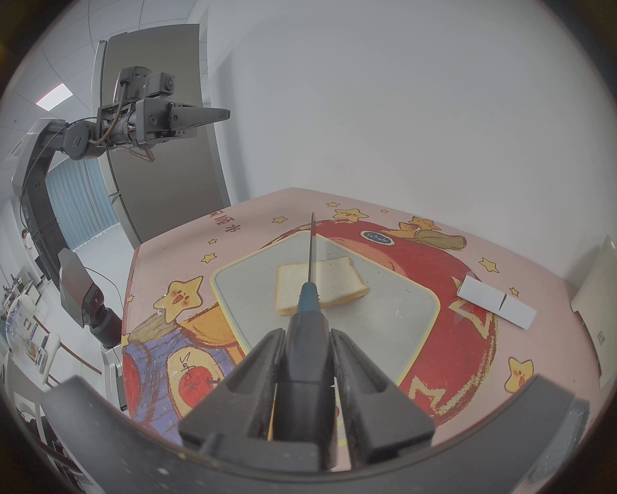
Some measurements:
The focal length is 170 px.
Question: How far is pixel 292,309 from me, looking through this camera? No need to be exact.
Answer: 16 cm

